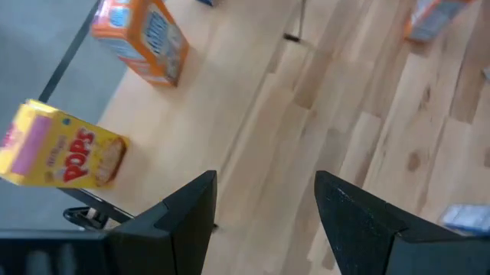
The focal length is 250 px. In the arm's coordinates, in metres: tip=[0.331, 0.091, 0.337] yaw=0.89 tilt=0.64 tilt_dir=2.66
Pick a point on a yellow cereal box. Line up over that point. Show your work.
Yellow cereal box: pixel (62, 153)
Spot straight below the gripper: (283, 203)
Gap right in the picture ≈ -0.210 m
Gap up in the picture ≈ 0.043 m
Picture right, in the arm's axes = (cos(yaw), sin(yaw)) = (cos(0.89), sin(0.89)) = (0.629, 0.777)
Picture up, in the arm's axes = (-sin(yaw), cos(yaw)) = (-0.777, 0.629)
Move = gap right × picture right + gap up × picture up = -0.210 × (0.629, 0.777) + 0.043 × (-0.777, 0.629) = (-0.166, -0.136) m
Target = tip + move = (0.331, 0.091) + (-0.166, -0.136) = (0.165, -0.045) m
Length of the move = √((-0.166)² + (-0.136)²) = 0.215 m
Lined up already (within 0.02 m)? 0.215 ≥ 0.02, so no
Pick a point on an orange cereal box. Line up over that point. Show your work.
Orange cereal box: pixel (135, 27)
Spot straight below the gripper: (283, 203)
Gap right in the picture ≈ -0.134 m
Gap up in the picture ≈ 0.164 m
Picture right, in the arm's axes = (cos(yaw), sin(yaw)) = (cos(0.89), sin(0.89)) = (0.629, 0.777)
Picture up, in the arm's axes = (-sin(yaw), cos(yaw)) = (-0.777, 0.629)
Move = gap right × picture right + gap up × picture up = -0.134 × (0.629, 0.777) + 0.164 × (-0.777, 0.629) = (-0.212, -0.001) m
Target = tip + move = (0.331, 0.091) + (-0.212, -0.001) = (0.119, 0.090) m
Length of the move = √((-0.212)² + (-0.001)²) = 0.212 m
Lined up already (within 0.02 m)? 0.212 ≥ 0.02, so no
